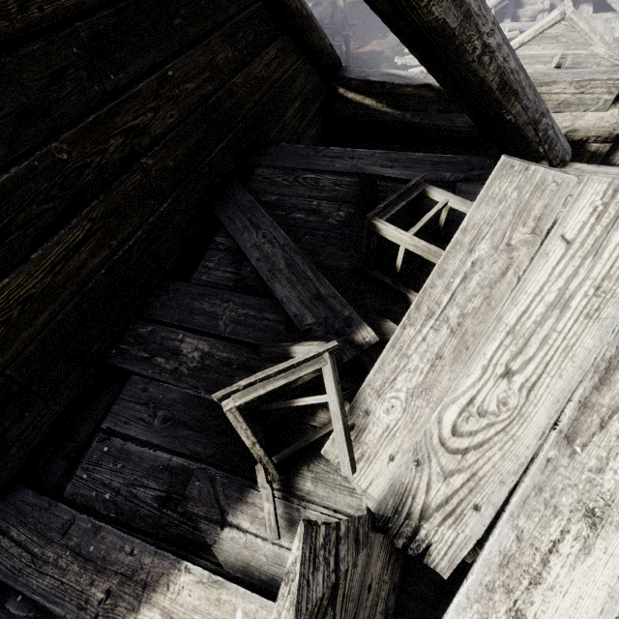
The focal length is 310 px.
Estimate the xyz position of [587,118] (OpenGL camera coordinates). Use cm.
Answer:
(393, 270, -438)

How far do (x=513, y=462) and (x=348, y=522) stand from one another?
0.68 meters

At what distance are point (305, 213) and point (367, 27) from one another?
136 ft

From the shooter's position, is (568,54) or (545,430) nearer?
(545,430)

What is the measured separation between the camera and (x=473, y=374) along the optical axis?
137 centimetres

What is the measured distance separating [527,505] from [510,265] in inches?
39.8

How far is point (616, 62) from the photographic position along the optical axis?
15.1 ft

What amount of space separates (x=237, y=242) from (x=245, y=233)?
11 cm

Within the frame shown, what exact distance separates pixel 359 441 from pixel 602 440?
92 cm

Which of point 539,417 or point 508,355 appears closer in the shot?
point 539,417

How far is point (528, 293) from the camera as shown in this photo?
1.37 meters

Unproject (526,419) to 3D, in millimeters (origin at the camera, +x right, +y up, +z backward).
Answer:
(864, -437, -1231)

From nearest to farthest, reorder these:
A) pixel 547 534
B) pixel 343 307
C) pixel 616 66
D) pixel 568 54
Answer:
pixel 547 534, pixel 343 307, pixel 616 66, pixel 568 54

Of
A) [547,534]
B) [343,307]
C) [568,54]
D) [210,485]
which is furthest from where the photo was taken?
[568,54]

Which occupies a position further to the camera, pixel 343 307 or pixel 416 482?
pixel 343 307

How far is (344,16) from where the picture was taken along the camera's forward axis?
23.1 metres

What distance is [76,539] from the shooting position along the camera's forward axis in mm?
1665

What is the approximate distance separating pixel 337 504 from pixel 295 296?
4.22ft

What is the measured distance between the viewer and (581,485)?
1103 mm

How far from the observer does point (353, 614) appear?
3.67ft

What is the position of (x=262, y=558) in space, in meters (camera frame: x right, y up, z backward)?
(-0.24, -1.26, -1.56)

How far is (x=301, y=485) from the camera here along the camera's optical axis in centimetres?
173

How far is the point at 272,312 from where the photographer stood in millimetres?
2256
